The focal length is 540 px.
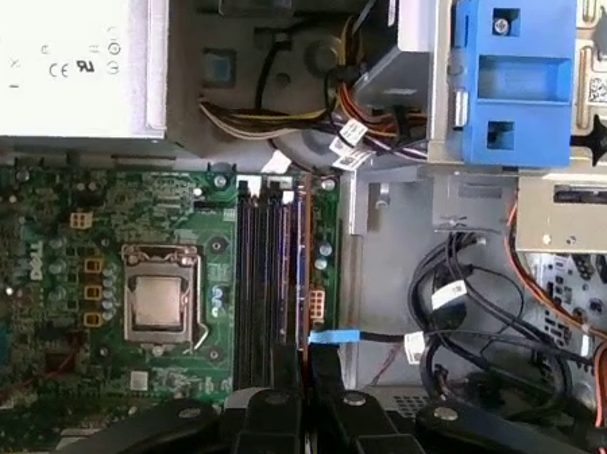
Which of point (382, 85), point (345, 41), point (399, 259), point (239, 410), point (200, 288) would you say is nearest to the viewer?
point (239, 410)

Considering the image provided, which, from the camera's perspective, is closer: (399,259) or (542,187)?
(542,187)

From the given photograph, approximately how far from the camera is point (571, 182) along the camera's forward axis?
0.22 meters

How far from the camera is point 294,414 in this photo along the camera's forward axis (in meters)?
0.11

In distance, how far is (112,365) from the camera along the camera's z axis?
0.36m

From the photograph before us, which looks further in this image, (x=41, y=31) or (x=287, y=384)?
(x=41, y=31)

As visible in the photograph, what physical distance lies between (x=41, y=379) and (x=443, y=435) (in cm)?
32.8

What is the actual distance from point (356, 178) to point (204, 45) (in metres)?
0.14

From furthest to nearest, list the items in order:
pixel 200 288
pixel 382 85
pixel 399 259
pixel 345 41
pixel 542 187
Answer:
pixel 399 259 > pixel 200 288 > pixel 345 41 > pixel 382 85 > pixel 542 187

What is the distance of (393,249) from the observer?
38.6 centimetres

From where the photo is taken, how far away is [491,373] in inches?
14.66

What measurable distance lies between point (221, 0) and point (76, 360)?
26.3cm

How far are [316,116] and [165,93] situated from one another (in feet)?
0.53

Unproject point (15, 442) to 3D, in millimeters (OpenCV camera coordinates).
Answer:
(-165, 124, 294)

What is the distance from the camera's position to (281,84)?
36.3cm

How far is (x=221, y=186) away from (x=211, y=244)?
0.130 feet

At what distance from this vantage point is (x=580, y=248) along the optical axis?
226 mm

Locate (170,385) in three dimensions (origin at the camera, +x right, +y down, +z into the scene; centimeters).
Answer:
(-9.2, 10.9, 36.2)

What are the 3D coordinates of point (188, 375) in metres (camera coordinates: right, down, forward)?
(-0.079, 0.102, 0.362)

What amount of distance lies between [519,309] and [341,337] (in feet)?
0.44

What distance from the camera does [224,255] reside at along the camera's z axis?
35.9 centimetres

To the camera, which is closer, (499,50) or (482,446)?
(482,446)

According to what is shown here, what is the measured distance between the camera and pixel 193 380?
0.36m
